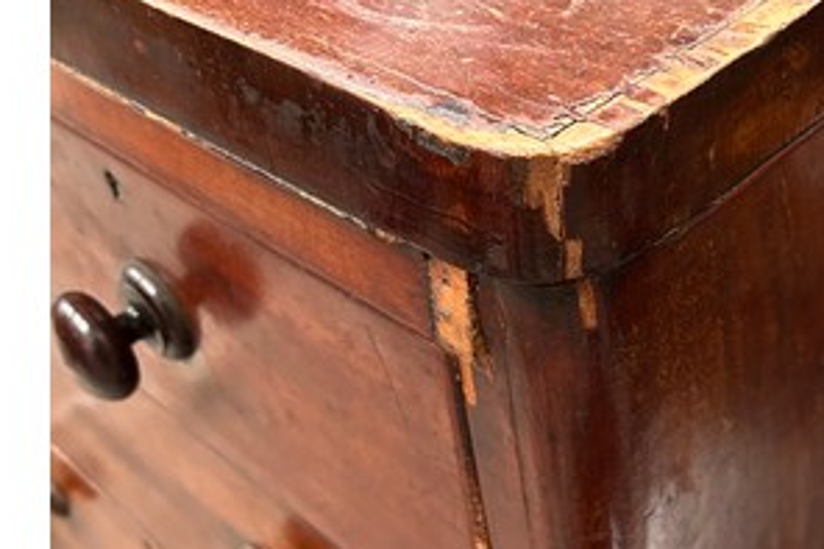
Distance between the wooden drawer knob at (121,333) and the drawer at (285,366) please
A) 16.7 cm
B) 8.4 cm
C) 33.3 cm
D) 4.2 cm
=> B
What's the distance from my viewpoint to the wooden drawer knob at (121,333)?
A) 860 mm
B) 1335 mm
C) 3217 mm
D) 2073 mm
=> A
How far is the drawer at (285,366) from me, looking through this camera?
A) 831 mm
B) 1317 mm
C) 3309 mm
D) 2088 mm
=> A
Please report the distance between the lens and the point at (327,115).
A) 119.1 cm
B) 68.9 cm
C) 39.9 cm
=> B
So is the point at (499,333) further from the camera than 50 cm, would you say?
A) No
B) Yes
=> B
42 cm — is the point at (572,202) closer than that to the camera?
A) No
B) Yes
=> A
